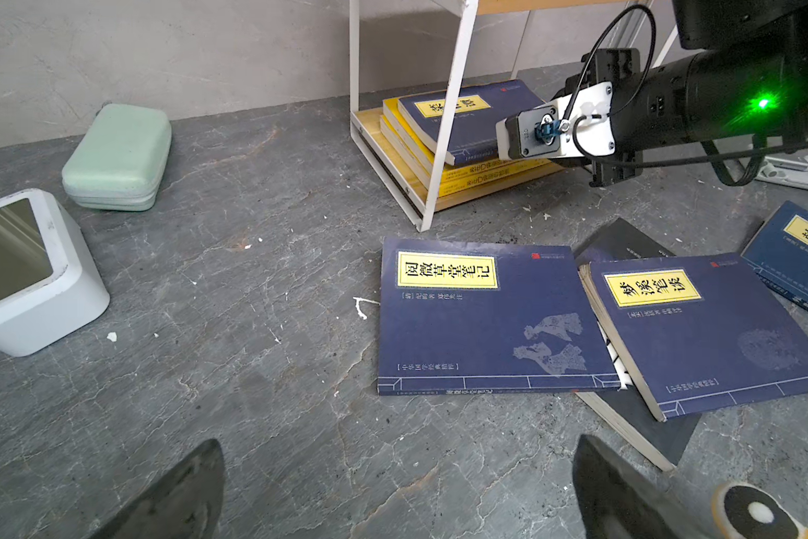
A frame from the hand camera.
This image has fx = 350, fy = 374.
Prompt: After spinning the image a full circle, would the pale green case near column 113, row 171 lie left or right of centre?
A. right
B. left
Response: B. left

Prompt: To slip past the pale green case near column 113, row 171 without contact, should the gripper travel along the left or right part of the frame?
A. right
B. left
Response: A. right

